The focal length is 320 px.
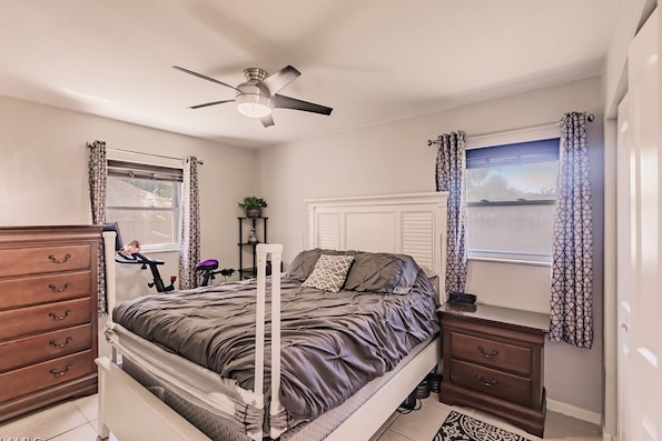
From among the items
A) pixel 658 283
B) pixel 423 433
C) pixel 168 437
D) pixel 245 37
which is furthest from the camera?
pixel 423 433

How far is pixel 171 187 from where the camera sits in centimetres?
401

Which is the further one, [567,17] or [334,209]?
[334,209]

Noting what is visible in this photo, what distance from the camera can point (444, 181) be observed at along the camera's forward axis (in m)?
3.07

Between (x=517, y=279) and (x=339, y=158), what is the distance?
2309mm

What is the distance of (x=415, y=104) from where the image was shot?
309cm

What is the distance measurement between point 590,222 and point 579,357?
106cm

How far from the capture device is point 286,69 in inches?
72.0

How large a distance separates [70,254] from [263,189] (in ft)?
8.60

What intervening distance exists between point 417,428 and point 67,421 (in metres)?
2.60

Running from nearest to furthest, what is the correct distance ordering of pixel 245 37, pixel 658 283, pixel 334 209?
pixel 658 283 → pixel 245 37 → pixel 334 209

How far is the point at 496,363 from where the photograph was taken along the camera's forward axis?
8.07ft

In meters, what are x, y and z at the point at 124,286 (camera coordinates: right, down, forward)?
(-2.28, 0.72, 3.45)

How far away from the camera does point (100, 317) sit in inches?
130

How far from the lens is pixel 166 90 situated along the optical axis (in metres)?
2.67

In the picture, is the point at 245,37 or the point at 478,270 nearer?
the point at 245,37

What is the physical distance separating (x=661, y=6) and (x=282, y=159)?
13.4 feet

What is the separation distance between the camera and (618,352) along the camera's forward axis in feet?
6.71

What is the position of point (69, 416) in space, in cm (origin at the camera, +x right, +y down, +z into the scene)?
(-201, 150, 240)

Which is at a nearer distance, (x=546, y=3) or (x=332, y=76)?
(x=546, y=3)

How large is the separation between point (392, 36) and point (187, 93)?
71.3 inches

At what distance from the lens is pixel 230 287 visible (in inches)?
111

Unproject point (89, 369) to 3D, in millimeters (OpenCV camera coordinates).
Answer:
(-2112, 1301, 2732)
